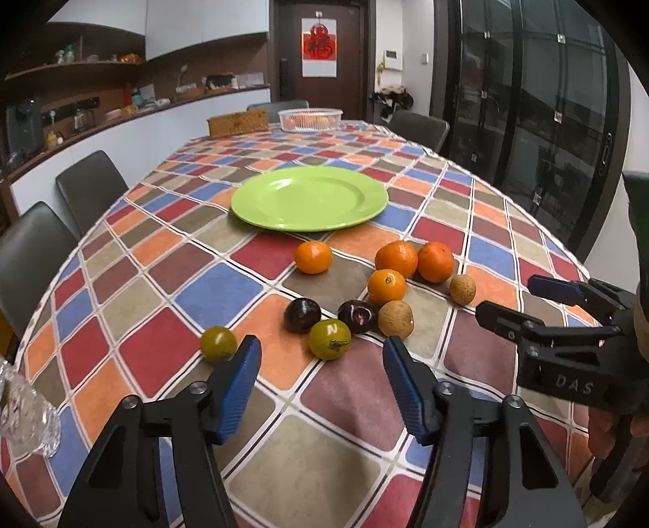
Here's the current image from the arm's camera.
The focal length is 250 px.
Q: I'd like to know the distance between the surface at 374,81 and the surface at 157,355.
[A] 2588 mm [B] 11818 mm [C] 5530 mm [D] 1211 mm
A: A
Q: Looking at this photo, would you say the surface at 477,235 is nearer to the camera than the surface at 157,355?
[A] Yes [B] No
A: B
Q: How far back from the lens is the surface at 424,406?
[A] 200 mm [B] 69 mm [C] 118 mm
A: B
